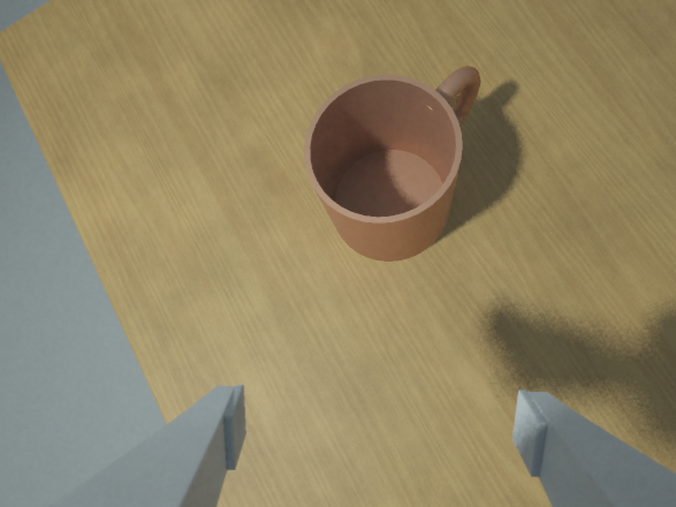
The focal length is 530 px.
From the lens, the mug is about 13.4 inches away.
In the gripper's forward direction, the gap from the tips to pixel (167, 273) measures 8.4 inches.
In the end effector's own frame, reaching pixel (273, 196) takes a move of 2.2 inches left, 0.8 inches up and 9.1 inches forward.
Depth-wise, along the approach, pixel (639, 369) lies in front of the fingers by 6.0 inches.
